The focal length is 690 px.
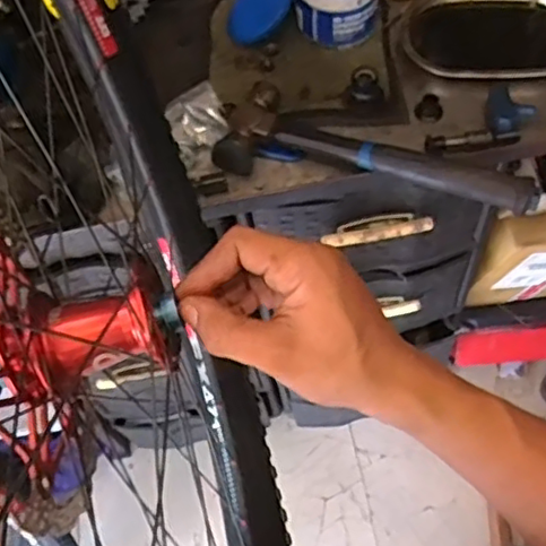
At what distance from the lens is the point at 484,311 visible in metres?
1.339

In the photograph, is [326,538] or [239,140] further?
[326,538]

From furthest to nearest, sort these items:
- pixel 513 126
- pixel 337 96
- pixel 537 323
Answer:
pixel 537 323 > pixel 337 96 > pixel 513 126

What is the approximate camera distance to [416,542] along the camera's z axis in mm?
1370

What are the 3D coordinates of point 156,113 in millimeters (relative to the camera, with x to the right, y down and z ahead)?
(-111, -152, 676)

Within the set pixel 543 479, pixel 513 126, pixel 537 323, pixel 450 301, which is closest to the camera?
pixel 543 479

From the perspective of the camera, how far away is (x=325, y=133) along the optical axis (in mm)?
770

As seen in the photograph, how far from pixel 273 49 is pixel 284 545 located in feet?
1.898

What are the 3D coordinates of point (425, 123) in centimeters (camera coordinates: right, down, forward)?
(17.9, -17.4, 81.3)

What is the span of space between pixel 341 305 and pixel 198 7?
76.9cm

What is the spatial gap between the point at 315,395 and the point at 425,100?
539 mm

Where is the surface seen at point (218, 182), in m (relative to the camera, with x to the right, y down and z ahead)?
(-0.059, -0.100, 0.778)

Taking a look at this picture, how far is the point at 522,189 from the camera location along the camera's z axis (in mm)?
701

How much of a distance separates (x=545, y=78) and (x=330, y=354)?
61.2 cm

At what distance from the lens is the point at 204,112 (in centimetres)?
79.1

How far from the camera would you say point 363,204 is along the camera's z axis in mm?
849

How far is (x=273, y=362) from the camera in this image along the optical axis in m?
0.365

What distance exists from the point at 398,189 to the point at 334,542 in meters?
0.873

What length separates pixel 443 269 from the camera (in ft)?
3.437

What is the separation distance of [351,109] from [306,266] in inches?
19.79

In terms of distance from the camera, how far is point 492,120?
778mm

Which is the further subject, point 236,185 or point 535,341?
point 535,341
